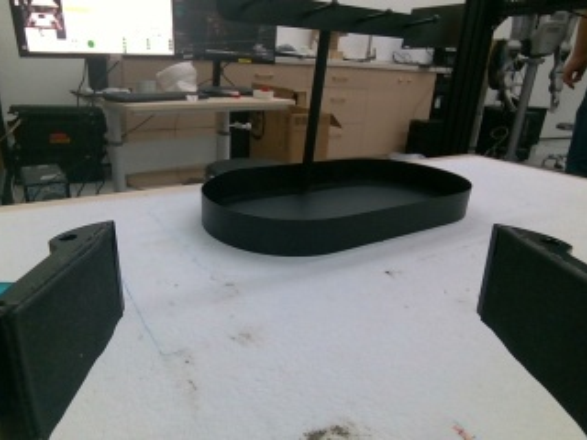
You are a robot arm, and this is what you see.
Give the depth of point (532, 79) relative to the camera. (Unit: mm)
3263 millimetres.
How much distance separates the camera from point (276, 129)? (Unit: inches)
95.7 inches.
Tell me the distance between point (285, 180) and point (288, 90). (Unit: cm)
194.9 centimetres.
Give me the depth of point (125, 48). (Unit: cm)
153.8 centimetres.
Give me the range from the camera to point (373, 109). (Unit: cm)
319.0 centimetres.
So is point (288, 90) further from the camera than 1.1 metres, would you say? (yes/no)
Yes.
